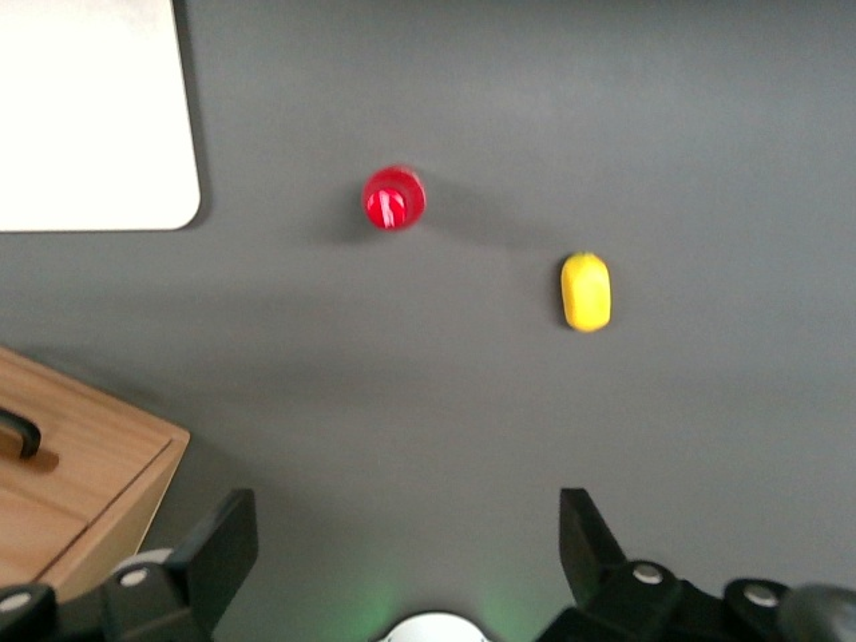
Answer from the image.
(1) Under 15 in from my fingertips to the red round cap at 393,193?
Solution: yes
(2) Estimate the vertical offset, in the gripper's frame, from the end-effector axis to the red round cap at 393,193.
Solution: up: 4.5 in
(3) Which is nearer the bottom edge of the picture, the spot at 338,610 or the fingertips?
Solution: the spot at 338,610
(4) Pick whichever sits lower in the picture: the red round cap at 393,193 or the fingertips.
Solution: the fingertips
